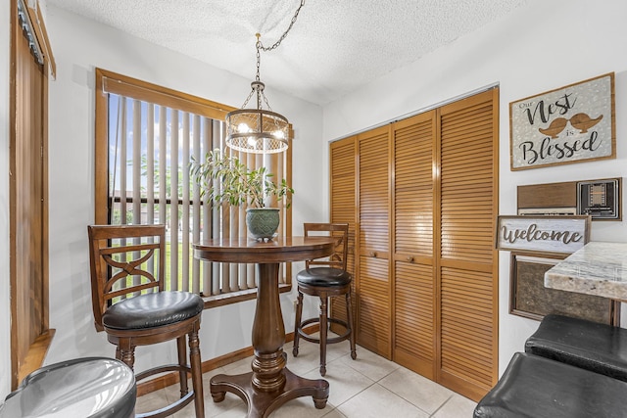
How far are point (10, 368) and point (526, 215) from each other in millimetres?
2502

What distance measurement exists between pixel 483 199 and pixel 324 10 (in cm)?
160

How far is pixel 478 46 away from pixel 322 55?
1.11m

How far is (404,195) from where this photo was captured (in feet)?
7.91

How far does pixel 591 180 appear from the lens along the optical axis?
4.80 ft

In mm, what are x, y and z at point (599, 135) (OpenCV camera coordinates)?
(1456, -375, 1442)

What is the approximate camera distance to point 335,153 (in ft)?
10.2

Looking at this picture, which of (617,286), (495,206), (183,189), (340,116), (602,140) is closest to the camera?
(617,286)

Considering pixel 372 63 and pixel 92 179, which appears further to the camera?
pixel 372 63

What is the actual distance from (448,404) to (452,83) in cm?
224

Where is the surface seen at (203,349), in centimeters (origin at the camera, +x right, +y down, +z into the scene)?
(-88, 113, 227)

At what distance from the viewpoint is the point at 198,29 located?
1.96 m

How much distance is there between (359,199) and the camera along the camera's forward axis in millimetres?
2814

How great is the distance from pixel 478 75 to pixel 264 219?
1.75 metres

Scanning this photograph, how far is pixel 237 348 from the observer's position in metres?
2.47

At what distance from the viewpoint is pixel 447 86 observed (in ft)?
6.93

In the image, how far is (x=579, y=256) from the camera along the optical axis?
83 centimetres

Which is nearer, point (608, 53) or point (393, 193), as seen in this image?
point (608, 53)

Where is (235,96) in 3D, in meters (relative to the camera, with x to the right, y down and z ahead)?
(-0.70, -1.02, 2.55)

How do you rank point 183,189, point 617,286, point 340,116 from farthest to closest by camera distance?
point 340,116, point 183,189, point 617,286

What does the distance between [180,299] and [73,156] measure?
1166 millimetres

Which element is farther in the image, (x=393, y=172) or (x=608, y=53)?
(x=393, y=172)

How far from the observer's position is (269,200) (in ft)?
9.21
